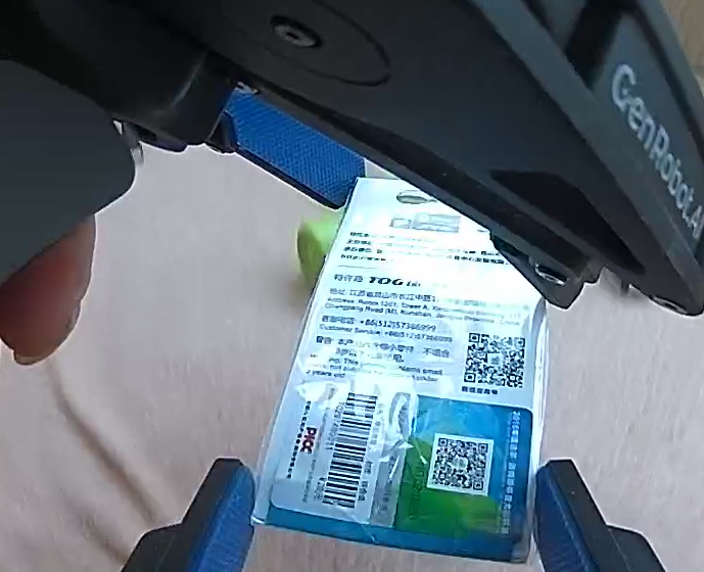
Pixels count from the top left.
the spot at (679, 504) z distance from camera (mm) = 171
the spot at (168, 379) z distance from camera (mm) = 211
the spot at (98, 413) z distance from camera (mm) = 200
the spot at (184, 431) z distance from camera (mm) = 195
the spot at (554, 565) z distance from camera (mm) = 97
the spot at (327, 412) z distance from camera (mm) = 129
